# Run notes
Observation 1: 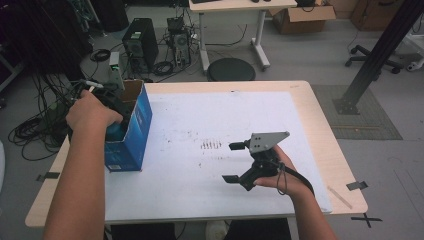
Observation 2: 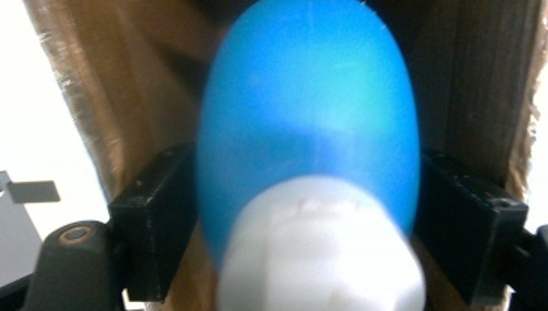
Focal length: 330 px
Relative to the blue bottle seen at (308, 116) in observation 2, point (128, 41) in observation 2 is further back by 0.03 metres.
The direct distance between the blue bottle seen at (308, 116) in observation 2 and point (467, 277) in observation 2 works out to 0.05 metres.
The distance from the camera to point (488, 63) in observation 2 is 0.08 metres.
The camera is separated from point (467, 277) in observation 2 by 0.07 metres.
